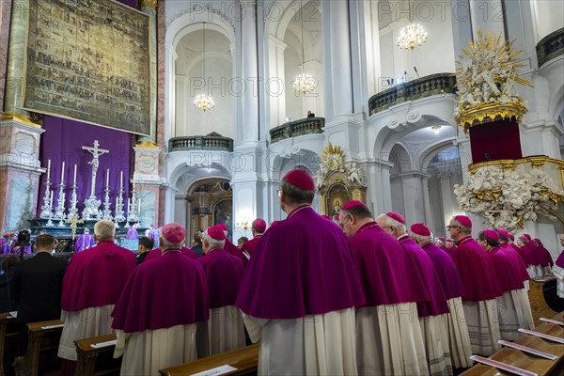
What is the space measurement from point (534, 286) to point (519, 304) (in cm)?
172

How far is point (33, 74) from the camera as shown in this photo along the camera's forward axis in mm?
13516

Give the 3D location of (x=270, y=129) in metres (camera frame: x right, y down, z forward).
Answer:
(-0.53, -2.63, 16.86)

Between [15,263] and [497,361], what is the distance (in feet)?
16.6

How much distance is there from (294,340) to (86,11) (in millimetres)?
17537

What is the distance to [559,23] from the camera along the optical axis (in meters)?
10.7

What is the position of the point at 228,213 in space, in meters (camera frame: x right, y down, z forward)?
(-3.52, 1.71, 24.95)

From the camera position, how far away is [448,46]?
1666 centimetres

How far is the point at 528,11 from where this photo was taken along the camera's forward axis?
9.70 m

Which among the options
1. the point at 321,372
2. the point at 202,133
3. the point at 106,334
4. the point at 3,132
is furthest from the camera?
the point at 202,133

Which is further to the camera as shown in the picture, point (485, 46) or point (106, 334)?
point (485, 46)

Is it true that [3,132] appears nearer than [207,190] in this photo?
Yes

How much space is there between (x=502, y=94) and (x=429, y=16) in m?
10.8

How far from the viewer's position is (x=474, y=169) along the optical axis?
8.92m

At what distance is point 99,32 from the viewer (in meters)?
15.7

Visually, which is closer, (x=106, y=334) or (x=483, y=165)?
(x=106, y=334)

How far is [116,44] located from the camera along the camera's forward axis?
638 inches

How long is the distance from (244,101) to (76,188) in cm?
783

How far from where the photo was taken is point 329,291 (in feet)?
7.31

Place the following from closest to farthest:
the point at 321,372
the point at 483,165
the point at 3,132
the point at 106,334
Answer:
the point at 321,372, the point at 106,334, the point at 483,165, the point at 3,132

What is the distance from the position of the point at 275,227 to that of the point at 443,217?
65.8 feet

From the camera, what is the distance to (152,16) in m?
17.8

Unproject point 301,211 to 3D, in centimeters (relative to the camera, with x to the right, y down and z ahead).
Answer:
(12, 15, 238)
